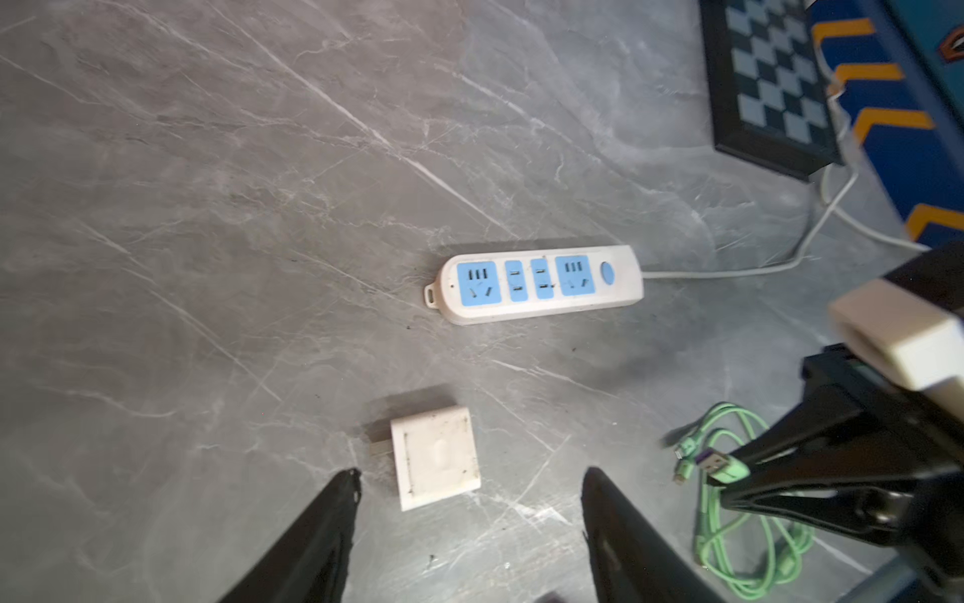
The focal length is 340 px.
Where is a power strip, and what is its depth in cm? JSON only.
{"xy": [487, 287], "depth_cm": 27.5}
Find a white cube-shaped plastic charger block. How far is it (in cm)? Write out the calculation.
Position in the image: (433, 442)
Endpoints: (396, 464), (475, 450)
Size in the image = √((475 − 396)² + (464 − 450)²) = 80 px
True size ≈ 5.4 cm
Distance = focal length × true size / size in the image = 340 × 5.4 / 80 = 23.0 cm
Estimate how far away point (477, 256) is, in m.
0.280
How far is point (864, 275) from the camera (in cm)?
44.2
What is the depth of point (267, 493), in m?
0.229
